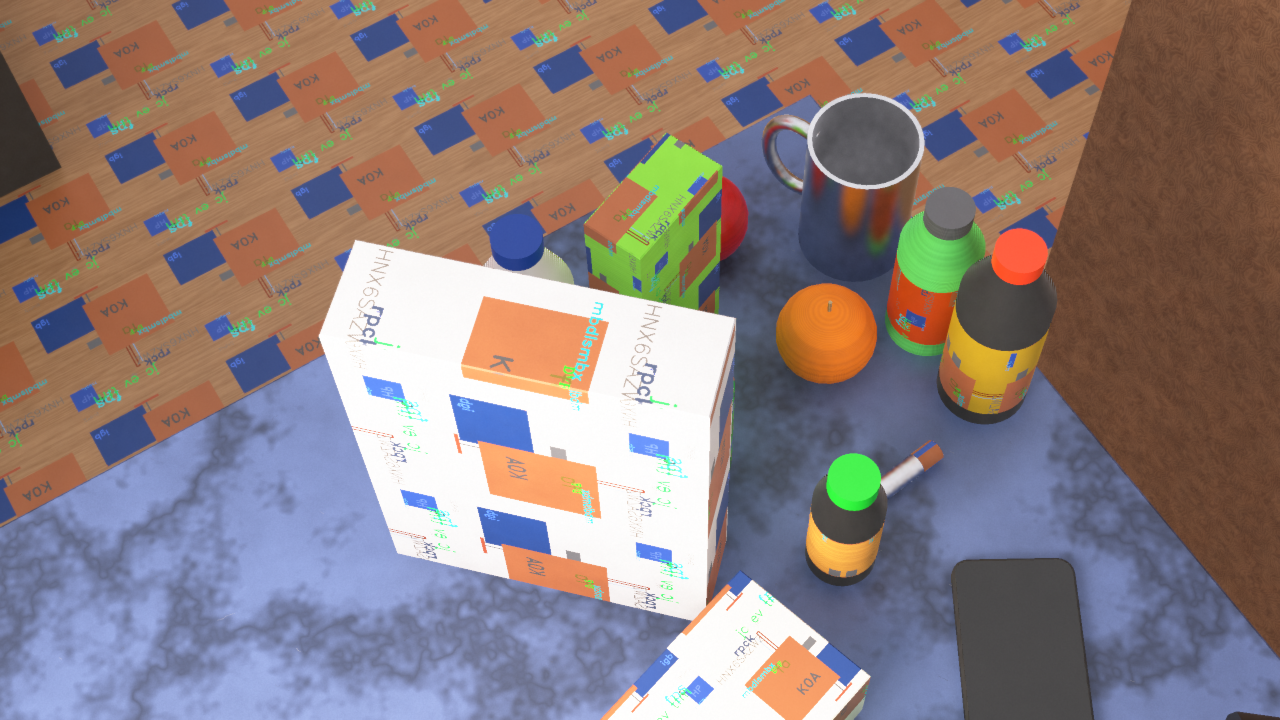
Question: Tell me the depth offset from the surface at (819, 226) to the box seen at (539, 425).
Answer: approx. -26.4cm

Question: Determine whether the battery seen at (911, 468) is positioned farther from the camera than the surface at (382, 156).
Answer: no

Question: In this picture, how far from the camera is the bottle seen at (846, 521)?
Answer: approx. 106.4cm

